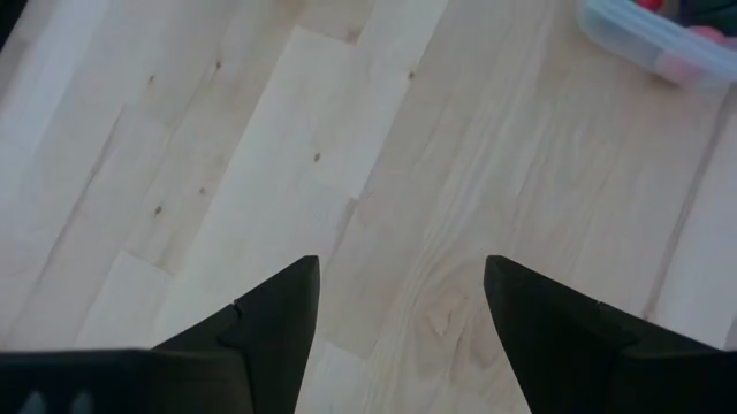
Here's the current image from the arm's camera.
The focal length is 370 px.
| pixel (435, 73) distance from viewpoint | 9.9 in |
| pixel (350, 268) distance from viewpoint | 9.5 in |
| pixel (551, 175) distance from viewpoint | 9.3 in |
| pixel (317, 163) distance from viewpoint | 9.9 in |
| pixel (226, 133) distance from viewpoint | 10.2 in |
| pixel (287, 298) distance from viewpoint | 3.0 in |
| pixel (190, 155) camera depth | 10.2 in |
